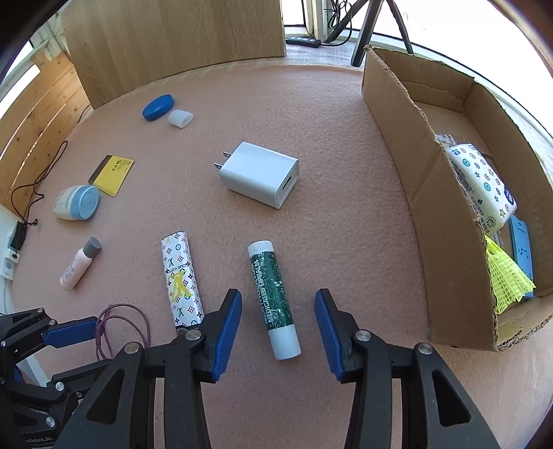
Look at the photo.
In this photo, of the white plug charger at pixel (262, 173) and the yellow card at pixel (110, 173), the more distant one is the yellow card.
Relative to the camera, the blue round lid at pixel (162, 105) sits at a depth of 8 inches.
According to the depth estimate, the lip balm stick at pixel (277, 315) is 4 inches from the camera.
